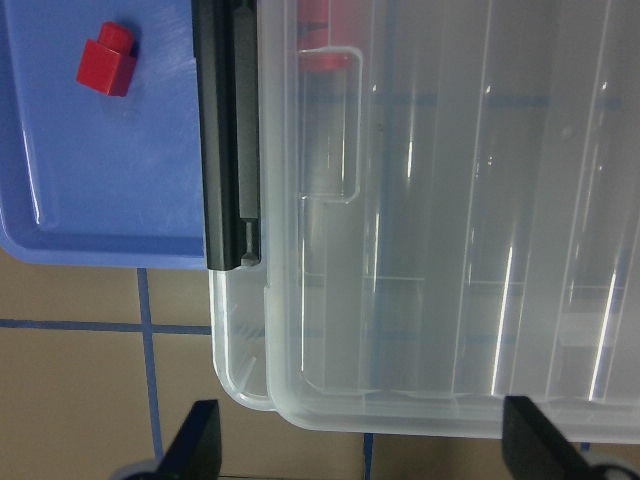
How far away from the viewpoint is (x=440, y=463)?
519 mm

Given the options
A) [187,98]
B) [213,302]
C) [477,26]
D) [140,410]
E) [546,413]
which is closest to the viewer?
[213,302]

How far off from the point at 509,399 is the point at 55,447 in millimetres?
569

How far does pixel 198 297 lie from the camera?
1.554 feet

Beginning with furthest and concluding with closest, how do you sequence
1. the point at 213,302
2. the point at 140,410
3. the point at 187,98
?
the point at 140,410, the point at 187,98, the point at 213,302

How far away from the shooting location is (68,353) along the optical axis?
0.50 m

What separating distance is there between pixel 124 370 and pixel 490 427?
1.248 ft

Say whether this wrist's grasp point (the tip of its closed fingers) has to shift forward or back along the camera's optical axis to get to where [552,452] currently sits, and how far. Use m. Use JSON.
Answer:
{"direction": "back", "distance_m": 0.048}

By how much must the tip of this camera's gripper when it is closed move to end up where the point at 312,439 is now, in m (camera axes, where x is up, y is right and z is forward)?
(-0.163, -0.024, 0.357)

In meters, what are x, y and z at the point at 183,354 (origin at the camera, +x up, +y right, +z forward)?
(-0.120, -0.148, 0.493)

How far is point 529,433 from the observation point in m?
0.12

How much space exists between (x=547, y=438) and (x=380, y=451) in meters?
0.44

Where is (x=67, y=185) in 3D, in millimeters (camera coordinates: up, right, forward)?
(54, -245, 446)

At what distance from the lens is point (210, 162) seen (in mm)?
259

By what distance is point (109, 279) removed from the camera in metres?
0.47

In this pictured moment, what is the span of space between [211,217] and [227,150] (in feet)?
0.13

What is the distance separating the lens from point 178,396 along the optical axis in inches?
20.01

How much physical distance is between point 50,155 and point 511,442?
45.7 cm

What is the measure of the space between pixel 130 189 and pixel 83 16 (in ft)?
0.51

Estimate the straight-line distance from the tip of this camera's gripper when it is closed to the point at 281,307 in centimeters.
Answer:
13.2

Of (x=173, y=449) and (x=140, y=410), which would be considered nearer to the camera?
(x=173, y=449)

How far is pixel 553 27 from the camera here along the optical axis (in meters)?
0.39

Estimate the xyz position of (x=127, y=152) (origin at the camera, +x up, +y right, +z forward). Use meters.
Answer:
(0.084, -0.183, 0.435)

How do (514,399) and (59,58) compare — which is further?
(59,58)

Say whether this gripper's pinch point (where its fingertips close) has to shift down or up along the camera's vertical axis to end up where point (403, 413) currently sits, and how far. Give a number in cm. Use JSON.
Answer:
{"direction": "down", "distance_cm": 5.6}

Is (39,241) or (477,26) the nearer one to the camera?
(477,26)

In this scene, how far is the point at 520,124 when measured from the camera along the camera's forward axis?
0.41 metres
